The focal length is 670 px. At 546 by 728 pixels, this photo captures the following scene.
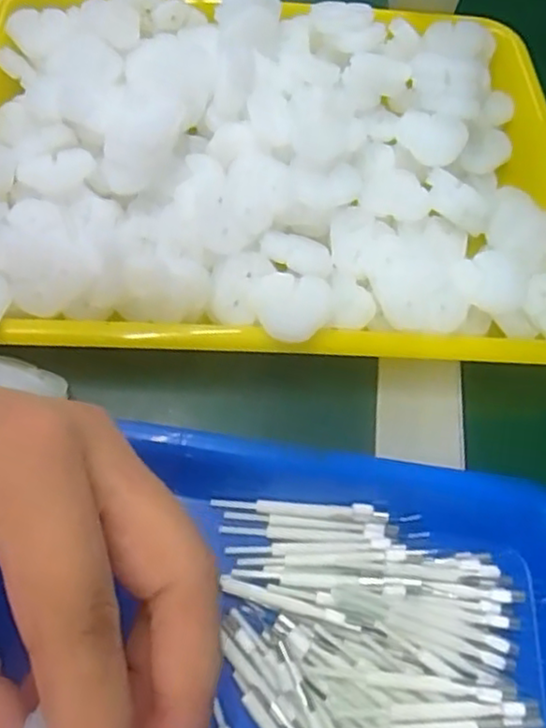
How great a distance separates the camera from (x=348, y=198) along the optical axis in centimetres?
33.3

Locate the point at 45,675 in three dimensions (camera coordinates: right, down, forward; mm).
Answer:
(-48, 64, 152)

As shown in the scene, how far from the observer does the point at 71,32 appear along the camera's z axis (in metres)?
0.363

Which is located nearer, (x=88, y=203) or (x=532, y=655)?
(x=532, y=655)

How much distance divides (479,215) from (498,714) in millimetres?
212

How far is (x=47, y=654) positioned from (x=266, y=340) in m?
0.167

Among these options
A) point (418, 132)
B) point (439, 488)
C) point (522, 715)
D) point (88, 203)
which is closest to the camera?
point (522, 715)

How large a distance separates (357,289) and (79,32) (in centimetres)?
22.4

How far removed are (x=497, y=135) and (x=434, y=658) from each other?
0.281 metres

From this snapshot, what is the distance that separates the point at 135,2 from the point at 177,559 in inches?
13.39

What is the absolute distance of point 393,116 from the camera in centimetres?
36.8

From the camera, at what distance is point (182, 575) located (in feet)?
0.601

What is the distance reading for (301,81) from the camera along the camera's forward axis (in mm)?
340

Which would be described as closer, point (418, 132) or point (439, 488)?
point (439, 488)

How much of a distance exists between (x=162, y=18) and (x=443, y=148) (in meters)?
0.190

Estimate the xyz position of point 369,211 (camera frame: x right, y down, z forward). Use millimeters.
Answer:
(49, -79, 337)

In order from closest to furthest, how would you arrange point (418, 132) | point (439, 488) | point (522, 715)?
point (522, 715) → point (439, 488) → point (418, 132)

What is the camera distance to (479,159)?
0.378 meters

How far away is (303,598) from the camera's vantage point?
0.881ft

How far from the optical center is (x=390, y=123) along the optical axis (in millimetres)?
366

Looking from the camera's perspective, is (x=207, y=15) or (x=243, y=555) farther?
(x=207, y=15)

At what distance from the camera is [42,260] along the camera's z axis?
286 millimetres

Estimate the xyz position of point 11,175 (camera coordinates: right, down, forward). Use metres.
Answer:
(-0.129, -0.093, 0.315)
